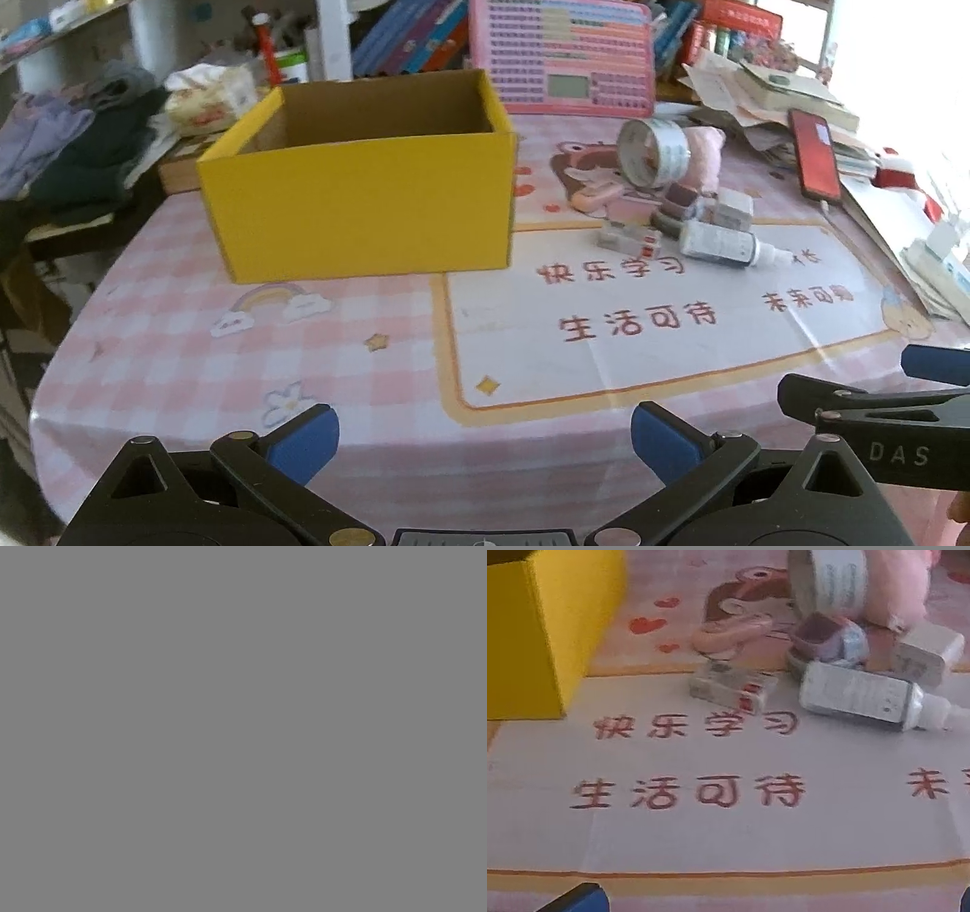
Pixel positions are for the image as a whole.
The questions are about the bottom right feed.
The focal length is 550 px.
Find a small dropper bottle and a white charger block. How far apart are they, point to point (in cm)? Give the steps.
Small dropper bottle: pixel (870, 699), depth ≈ 34.3 cm
White charger block: pixel (927, 652), depth ≈ 39.0 cm
Offset in the image plane ≈ 6.6 cm
Depth offset = 39.0 − 34.3 = 4.7 cm
Total distance = √(offset in the image plane² + depth offset²) = √(6.6² + 4.7²) = 8.1 cm
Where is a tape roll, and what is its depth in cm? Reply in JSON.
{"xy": [828, 572], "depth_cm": 41.5}
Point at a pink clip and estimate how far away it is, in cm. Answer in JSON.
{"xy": [728, 633], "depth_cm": 42.8}
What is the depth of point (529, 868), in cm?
26.3
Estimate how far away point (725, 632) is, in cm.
42.7
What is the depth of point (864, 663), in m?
0.403
